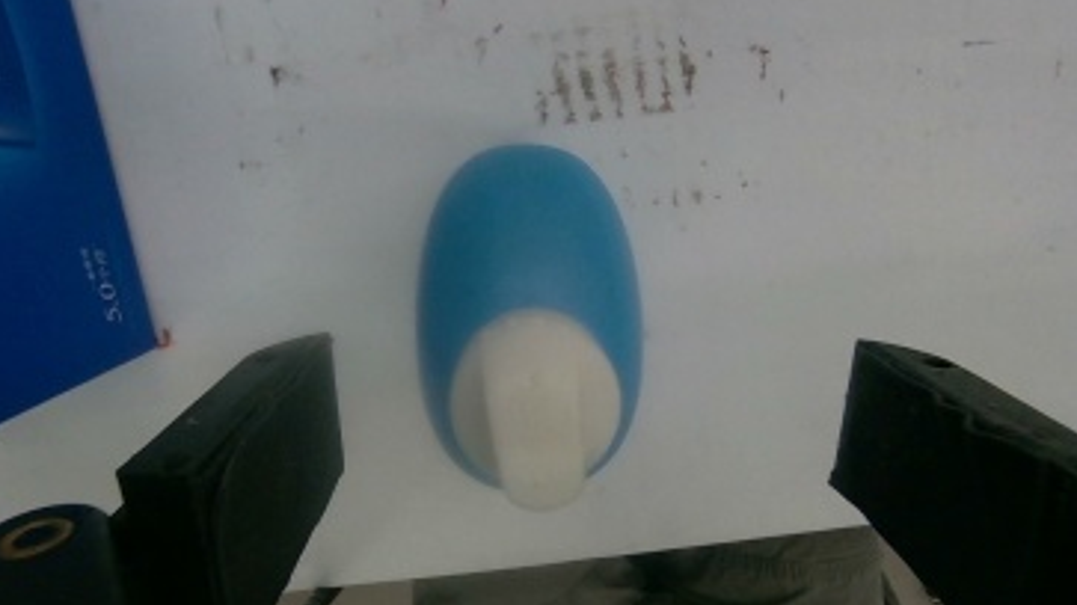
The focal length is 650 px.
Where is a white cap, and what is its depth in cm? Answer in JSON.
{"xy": [538, 422], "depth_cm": 11.5}
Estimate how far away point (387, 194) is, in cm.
29.4
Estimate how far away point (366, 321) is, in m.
0.309
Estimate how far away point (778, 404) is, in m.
0.325
